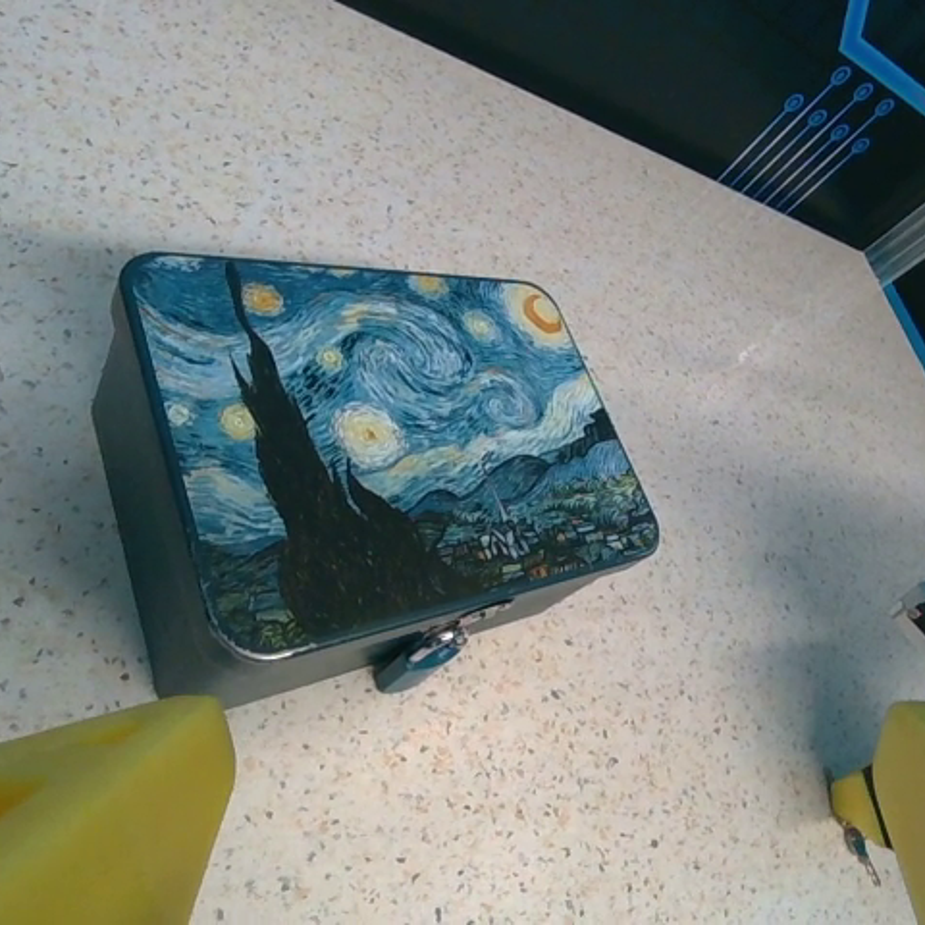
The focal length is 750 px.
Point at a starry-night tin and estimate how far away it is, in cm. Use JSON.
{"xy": [359, 461], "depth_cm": 23.0}
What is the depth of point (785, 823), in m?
0.363
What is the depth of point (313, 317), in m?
0.247
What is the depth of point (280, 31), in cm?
43.3
